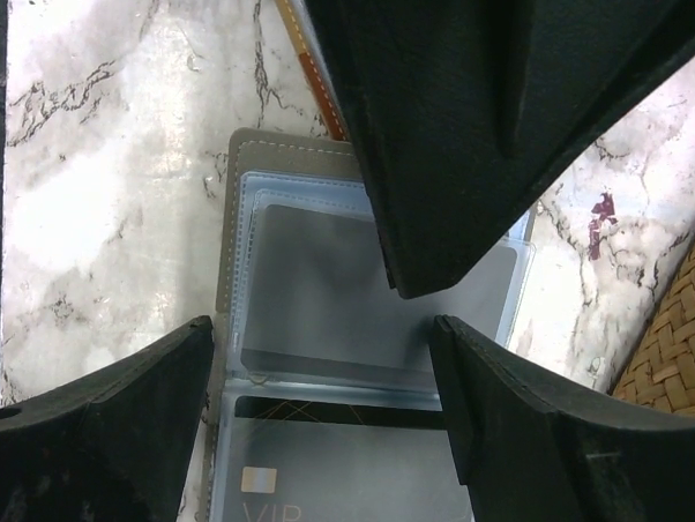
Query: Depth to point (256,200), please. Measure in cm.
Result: Approx. 14.0 cm
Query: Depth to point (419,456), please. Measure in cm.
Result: Approx. 15.3 cm
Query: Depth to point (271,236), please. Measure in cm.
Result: Approx. 14.2 cm
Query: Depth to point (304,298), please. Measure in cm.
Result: Approx. 14.5 cm
